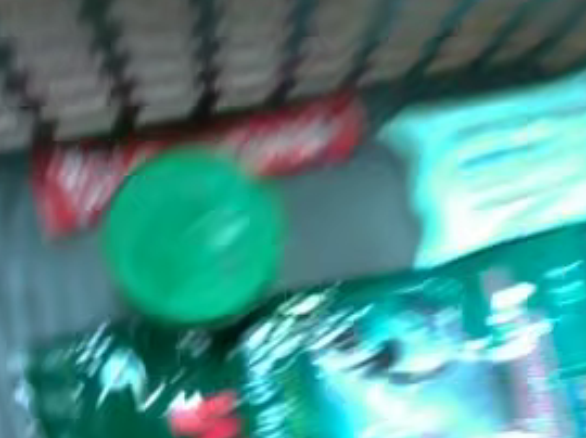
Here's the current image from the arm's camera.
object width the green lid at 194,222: 0.064 m
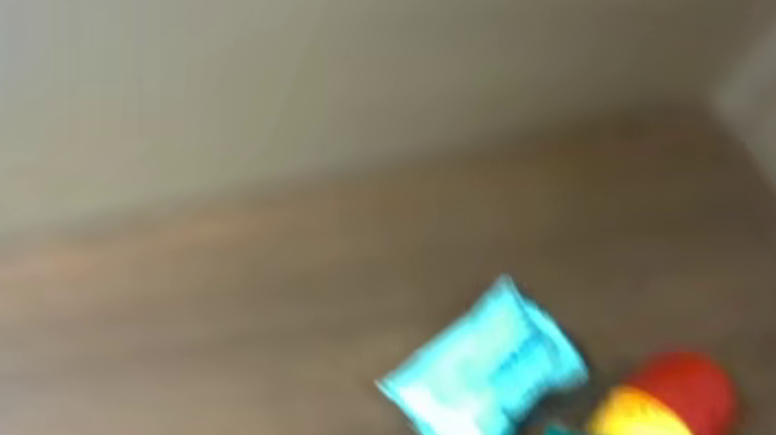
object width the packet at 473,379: 0.077 m
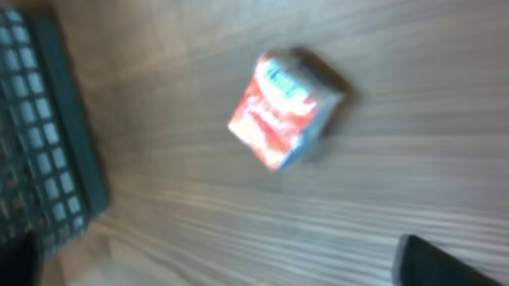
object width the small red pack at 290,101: 0.057 m
